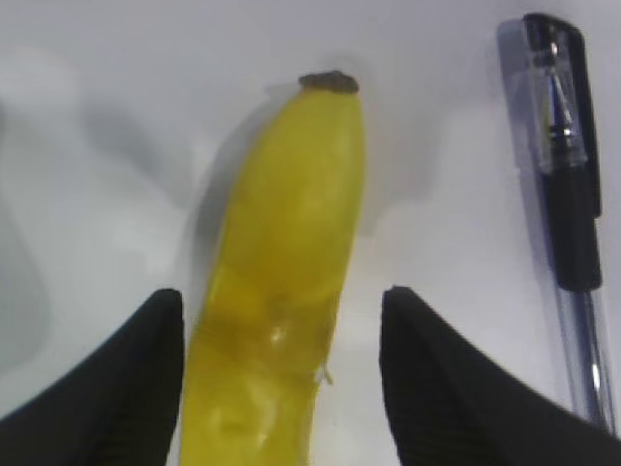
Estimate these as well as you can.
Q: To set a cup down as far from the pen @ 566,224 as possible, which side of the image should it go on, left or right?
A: Left.
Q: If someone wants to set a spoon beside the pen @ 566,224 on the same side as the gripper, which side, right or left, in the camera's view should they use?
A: Left.
